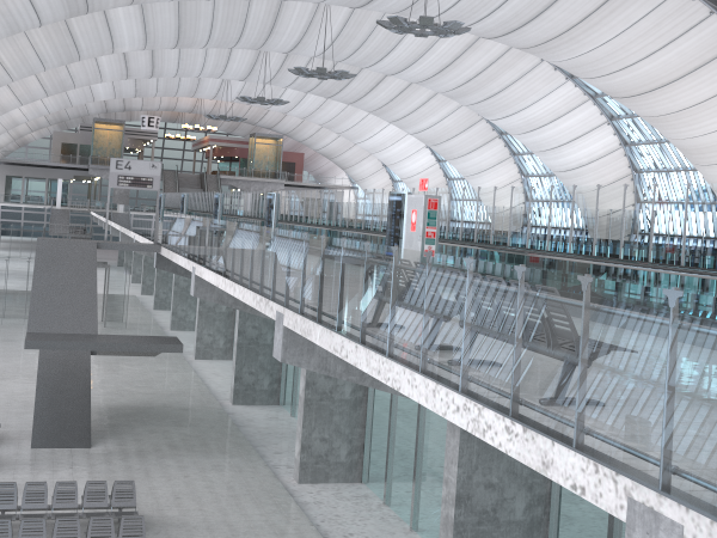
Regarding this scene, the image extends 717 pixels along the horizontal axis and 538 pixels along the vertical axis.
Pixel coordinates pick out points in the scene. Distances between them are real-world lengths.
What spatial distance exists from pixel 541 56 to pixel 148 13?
2315 cm

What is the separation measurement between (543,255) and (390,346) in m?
8.12

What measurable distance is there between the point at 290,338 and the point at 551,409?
8.46 metres

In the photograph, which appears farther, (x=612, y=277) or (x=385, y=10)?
(x=385, y=10)

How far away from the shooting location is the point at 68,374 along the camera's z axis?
3077 centimetres

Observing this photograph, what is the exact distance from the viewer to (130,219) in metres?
46.6

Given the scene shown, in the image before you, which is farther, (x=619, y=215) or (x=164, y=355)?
(x=164, y=355)

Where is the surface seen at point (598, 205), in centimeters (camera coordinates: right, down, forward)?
(437, -116, 1905)

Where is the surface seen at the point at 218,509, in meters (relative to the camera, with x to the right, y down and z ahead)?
(-2.90, 4.99, 22.65)

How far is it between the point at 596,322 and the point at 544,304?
726mm

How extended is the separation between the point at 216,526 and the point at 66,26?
152 ft

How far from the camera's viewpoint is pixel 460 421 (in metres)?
8.30

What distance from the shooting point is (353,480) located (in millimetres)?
25871

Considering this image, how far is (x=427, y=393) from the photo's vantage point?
9.07 metres

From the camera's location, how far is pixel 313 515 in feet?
75.2

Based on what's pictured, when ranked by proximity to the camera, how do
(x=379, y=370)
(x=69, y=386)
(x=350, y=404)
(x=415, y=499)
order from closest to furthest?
(x=379, y=370) → (x=415, y=499) → (x=350, y=404) → (x=69, y=386)

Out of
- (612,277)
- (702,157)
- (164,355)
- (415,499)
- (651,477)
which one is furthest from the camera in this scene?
(702,157)

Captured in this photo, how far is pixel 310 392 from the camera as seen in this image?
83.4ft

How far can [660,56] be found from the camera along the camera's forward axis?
52.0 m

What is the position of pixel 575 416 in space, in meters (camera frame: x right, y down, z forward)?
(1.32, 0.90, 6.44)

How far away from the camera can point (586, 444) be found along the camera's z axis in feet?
20.7

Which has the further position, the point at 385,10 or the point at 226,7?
the point at 226,7

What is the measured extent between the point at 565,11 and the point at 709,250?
121 ft
